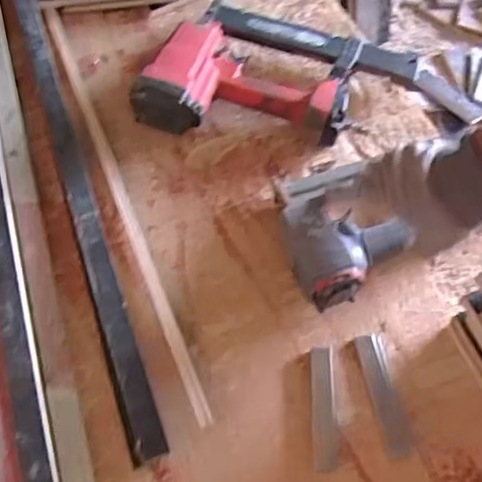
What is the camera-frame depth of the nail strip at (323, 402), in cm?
56.5
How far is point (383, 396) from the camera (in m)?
0.570
